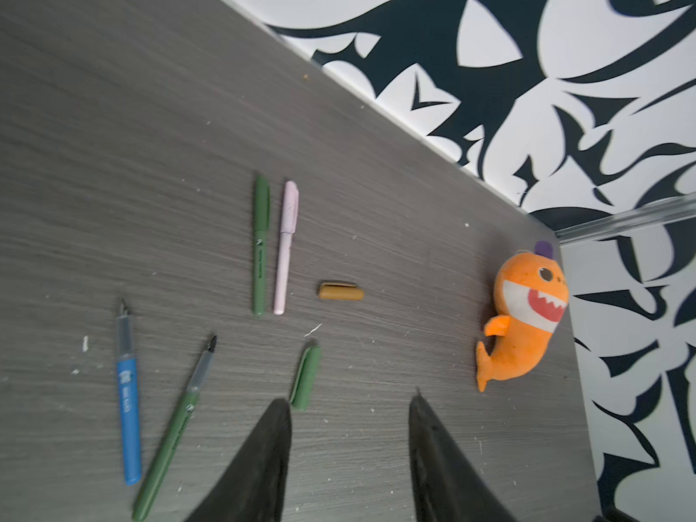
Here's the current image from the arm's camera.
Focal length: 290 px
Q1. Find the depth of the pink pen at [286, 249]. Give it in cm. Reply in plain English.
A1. Its depth is about 31.0 cm.

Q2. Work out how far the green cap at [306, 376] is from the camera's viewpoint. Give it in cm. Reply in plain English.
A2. The green cap at [306, 376] sits about 29.6 cm away.

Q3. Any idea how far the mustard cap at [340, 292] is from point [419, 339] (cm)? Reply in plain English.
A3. The distance is about 14.7 cm.

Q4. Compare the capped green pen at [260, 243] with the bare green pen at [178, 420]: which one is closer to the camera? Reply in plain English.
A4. It looks like the bare green pen is nearer.

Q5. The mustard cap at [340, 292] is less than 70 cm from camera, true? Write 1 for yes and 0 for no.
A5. 1

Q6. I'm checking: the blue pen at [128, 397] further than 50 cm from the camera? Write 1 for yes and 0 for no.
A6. 0

